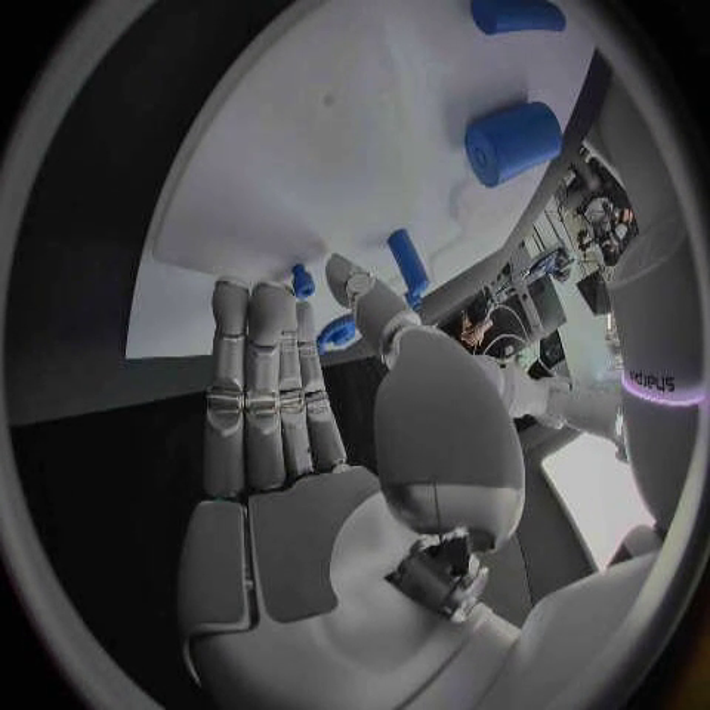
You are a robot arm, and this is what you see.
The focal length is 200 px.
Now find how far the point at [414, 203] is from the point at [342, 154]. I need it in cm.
My estimate is 7.1 cm.
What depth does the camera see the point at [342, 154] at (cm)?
7.2 cm or so.
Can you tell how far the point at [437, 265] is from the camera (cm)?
Roughly 24.8 cm.
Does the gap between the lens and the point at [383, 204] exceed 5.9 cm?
yes
